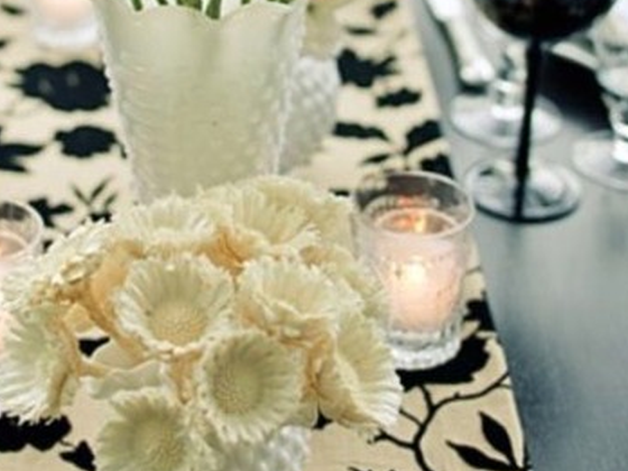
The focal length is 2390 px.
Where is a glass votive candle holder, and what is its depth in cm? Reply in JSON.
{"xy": [417, 260], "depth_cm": 118.6}
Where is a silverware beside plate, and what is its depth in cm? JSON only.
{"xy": [455, 24], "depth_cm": 153.9}
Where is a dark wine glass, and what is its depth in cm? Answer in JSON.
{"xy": [540, 4], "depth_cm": 128.7}
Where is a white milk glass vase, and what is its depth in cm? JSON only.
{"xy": [201, 87], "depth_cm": 113.1}
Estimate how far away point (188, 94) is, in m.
1.134
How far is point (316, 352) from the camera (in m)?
0.999
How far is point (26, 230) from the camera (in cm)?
119.7
